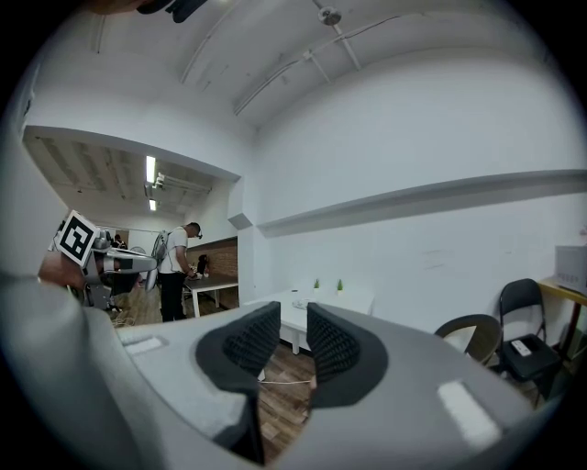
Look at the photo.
**what is distance of the spot at (x=367, y=183) to the camera
Roughly is fine.**
Somewhere near 3ft.

**what is distance of the spot at (x=313, y=205) to the camera
Roughly is fine.**
Somewhere near 4ft.

**what is distance of the spot at (x=325, y=289) to the camera
Roughly is fine.**
Somewhere near 4ft.

**what is distance of the spot at (x=325, y=252) to the camera
Roughly is fine.**
Somewhere near 4ft.

**what is distance of the spot at (x=255, y=247) to the camera
Roughly is fine.**
Somewhere near 5ft.

**what is distance of the spot at (x=226, y=286) to the camera
Roughly is fine.**
Somewhere near 6ft.

**How far are the spot at (x=325, y=252) and the spot at (x=367, y=183) from each other? Roughly is fine.**
They're about 2ft apart.

